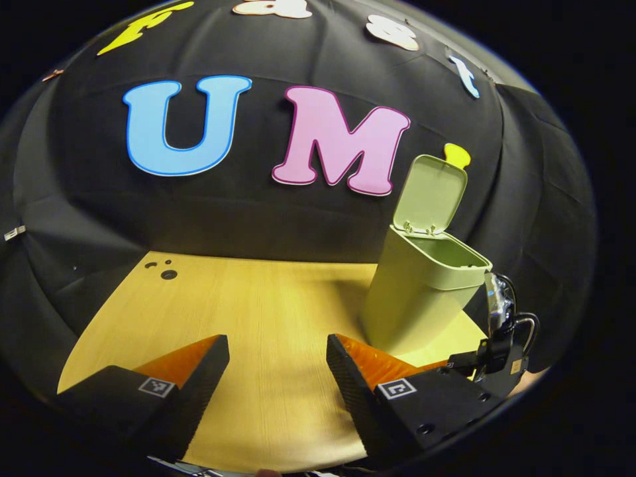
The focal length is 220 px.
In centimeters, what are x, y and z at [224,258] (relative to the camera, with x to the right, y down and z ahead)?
(-31.3, 7.5, 66.3)

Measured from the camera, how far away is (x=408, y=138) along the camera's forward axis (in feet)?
1.688

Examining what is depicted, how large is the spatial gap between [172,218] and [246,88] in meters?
0.449

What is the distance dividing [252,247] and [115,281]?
0.491m

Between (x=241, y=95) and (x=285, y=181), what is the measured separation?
0.271 meters

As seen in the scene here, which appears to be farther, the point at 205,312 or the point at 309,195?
the point at 309,195

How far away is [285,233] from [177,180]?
1.148 ft

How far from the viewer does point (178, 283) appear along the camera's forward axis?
0.480m

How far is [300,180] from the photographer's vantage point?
51.5 cm

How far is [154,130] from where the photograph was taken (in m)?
0.318

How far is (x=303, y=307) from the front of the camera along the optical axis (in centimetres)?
52.4

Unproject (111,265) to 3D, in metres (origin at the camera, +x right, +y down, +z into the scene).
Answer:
(-0.700, 0.103, 0.464)

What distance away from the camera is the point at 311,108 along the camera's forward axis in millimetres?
415

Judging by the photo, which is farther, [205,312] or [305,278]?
[305,278]

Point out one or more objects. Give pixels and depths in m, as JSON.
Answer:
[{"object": "lid", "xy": [427, 193], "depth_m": 0.421}, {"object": "bin", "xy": [422, 291], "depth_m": 0.319}, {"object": "worktop", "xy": [250, 318], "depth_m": 0.439}]

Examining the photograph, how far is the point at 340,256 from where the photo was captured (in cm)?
71.8

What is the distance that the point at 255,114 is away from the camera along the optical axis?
39.2 centimetres
